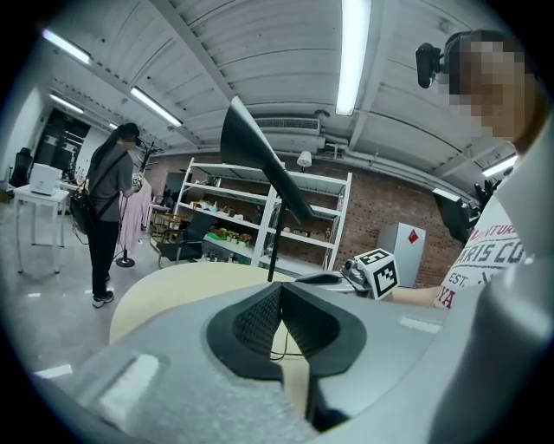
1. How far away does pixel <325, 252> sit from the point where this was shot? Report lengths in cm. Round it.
211 cm
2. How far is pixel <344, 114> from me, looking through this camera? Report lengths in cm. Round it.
114 cm
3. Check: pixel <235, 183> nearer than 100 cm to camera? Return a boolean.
false
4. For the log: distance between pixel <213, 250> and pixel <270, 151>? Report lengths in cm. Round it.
260 cm
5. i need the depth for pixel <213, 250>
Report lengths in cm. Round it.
240 cm
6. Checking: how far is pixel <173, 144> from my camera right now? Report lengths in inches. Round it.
137 in
